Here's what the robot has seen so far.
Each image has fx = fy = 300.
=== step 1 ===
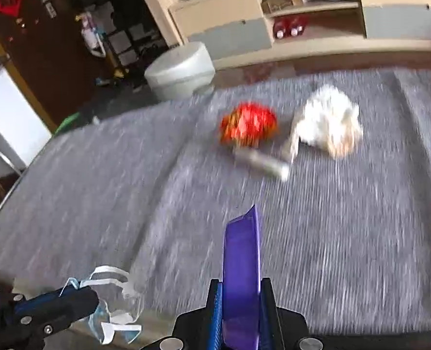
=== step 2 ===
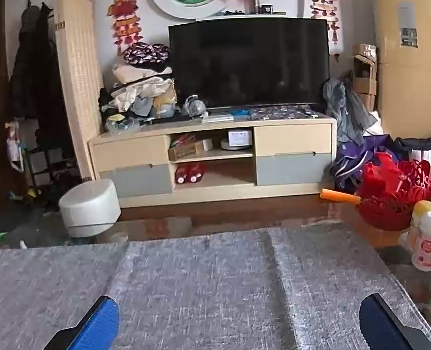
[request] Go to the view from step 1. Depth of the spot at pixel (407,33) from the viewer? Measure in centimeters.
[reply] 116.4
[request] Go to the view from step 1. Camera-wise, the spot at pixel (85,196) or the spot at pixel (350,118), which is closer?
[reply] spot at pixel (350,118)
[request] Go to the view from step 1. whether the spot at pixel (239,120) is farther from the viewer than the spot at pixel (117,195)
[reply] no
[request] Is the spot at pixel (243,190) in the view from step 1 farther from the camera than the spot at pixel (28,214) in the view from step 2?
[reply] no
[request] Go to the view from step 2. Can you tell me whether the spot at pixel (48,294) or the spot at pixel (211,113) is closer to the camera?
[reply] spot at pixel (48,294)
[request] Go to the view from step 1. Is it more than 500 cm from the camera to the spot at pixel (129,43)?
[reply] no
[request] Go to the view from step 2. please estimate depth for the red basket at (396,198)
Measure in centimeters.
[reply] 53.2
